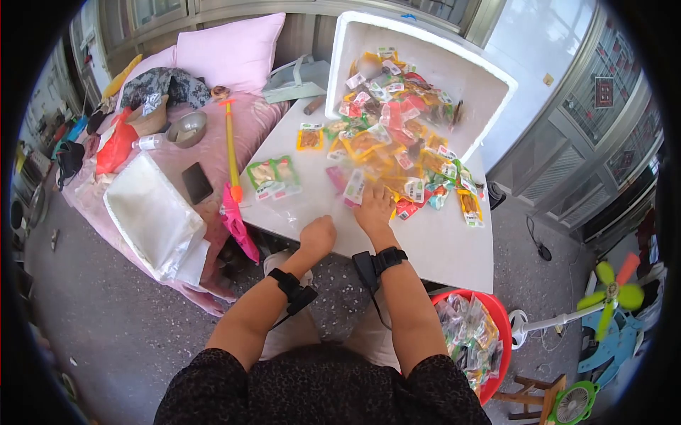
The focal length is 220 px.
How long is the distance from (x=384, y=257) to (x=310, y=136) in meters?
0.45

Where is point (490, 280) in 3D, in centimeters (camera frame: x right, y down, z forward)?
(44.6, 20.3, 51.6)

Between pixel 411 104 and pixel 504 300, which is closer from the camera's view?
pixel 411 104

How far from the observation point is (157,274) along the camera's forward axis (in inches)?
15.32

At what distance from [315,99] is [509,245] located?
58.85 inches

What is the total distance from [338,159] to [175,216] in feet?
1.63

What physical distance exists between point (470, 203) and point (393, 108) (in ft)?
1.44

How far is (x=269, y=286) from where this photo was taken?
35.5 cm

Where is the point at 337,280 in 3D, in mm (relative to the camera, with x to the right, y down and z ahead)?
(-18, 298, 927)

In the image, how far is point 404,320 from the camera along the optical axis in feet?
1.03

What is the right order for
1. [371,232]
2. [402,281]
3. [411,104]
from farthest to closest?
[411,104] → [371,232] → [402,281]

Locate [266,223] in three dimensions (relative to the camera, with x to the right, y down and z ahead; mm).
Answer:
(-181, 25, 503)

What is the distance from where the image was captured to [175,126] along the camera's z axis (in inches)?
25.73

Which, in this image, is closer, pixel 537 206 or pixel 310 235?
pixel 310 235

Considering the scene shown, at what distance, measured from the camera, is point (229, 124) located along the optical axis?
0.68 m

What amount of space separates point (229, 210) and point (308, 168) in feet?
0.82

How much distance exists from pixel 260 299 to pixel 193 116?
0.80m

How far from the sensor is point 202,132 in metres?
0.66

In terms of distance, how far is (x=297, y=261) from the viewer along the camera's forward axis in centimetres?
41.1

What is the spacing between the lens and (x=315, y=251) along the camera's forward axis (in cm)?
43.3

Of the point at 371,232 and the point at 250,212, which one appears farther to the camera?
the point at 250,212

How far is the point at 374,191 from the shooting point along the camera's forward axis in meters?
0.48

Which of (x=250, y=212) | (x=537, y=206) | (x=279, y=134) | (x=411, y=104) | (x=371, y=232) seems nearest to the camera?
(x=371, y=232)
